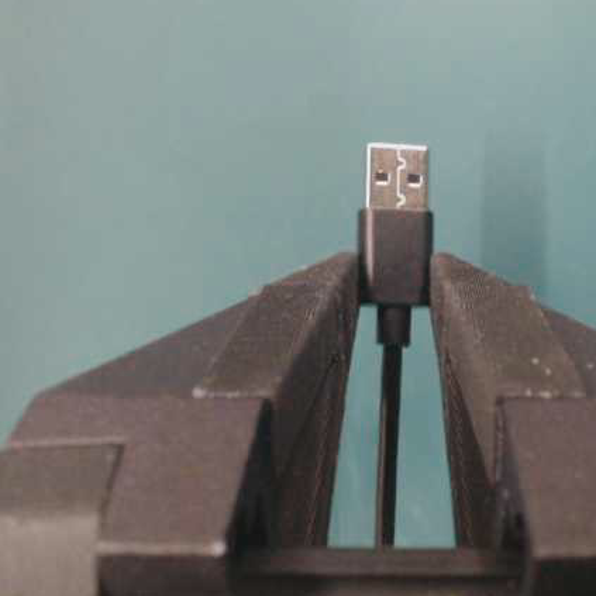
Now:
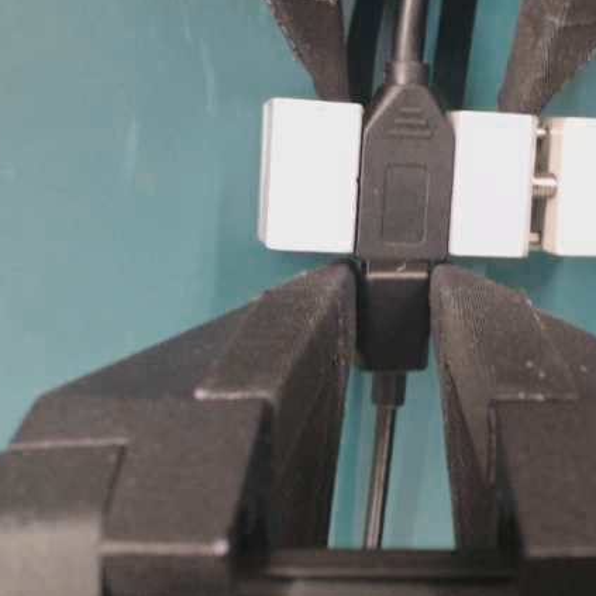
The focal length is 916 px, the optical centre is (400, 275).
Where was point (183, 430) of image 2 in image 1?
on the gripper
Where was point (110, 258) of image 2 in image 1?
out of view
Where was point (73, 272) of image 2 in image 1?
out of view
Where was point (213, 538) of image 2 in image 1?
on the gripper
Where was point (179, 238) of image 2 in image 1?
out of view
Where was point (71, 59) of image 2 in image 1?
out of view
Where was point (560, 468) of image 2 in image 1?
on the gripper
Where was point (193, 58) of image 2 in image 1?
out of view
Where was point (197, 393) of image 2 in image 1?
on the gripper
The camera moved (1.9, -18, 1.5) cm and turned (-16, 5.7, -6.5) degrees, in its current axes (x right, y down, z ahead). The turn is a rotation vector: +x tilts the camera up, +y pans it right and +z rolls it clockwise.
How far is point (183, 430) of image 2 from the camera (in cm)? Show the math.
Match in image 1: it moves with the camera, so can't triangulate
Estimated depth: about 8.0 cm
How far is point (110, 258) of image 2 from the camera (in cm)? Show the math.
Match in image 1: out of view, so can't triangulate
Estimated depth: about 16.4 cm
